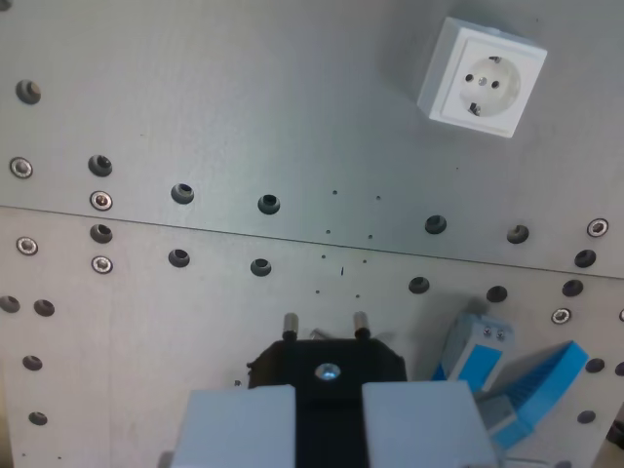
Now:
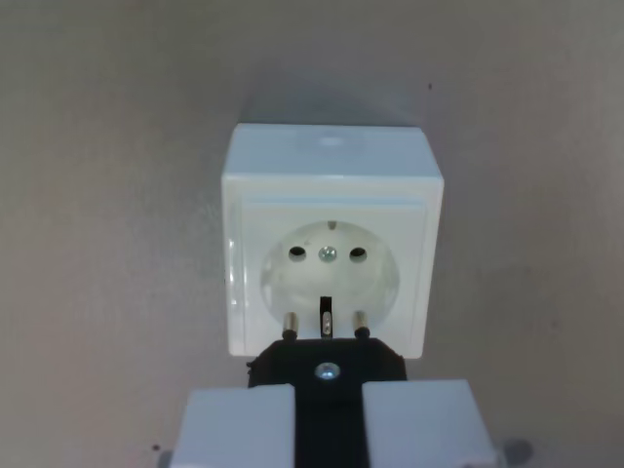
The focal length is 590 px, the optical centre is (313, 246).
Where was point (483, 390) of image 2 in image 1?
[514, 192]
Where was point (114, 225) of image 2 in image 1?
[367, 56]
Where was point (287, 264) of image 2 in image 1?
[463, 81]
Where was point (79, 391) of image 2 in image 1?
[310, 148]
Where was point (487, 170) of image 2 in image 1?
[550, 68]
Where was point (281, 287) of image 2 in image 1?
[461, 89]
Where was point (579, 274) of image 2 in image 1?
[577, 134]
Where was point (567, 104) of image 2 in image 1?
[592, 44]
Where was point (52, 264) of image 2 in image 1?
[328, 70]
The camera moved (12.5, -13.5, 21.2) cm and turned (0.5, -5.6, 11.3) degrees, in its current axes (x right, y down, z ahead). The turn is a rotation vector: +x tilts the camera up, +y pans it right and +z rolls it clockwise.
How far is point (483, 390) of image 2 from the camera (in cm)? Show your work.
Same point in image 1: (514, 192)
Lens distortion: small
With the camera's turn undone = (514, 192) rotated by (-0.5, 5.6, -11.3) degrees = (565, 150)
Disparity in y = 150 - 390 = -240 px
Pixels from centre = 150 - 246 = -96 px
Depth = (focal length * move down - pixels from centre * move ahead) / disparity = (590 * (-13.5) - (-96) * 21.2) / (-240) = (-7965 - (-2035.2)) / (-240) = -5929.8 / (-240) = 24.7 cm
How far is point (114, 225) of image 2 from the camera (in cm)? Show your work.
Same point in image 1: (367, 56)
Lens distortion: small
With the camera's turn undone = (367, 56) rotated by (-0.5, 5.6, -11.3) degrees = (387, 47)
Disparity in x = 387 - 114 = 273 px
Pixels from centre = 387 - 313 = 74 px
Depth = (focal length * move right - pixels from centre * move ahead) / disparity = (590 * 12.5 - 74 * 21.2) / 273 = (7375 - 1568.8) / 273 = 5806.2 / 273 = 21.3 cm
